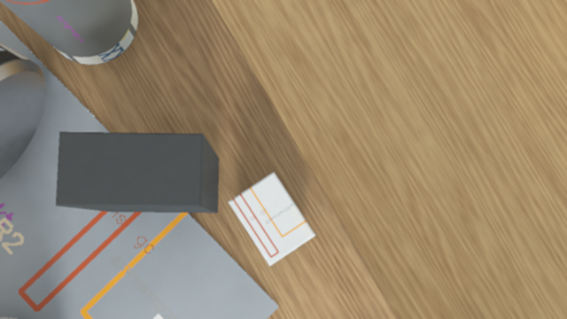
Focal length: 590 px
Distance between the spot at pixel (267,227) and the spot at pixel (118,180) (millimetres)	68
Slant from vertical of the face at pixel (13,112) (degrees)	0
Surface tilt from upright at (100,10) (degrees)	0
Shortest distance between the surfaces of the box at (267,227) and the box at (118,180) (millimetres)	11
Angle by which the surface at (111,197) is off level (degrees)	0
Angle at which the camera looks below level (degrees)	83
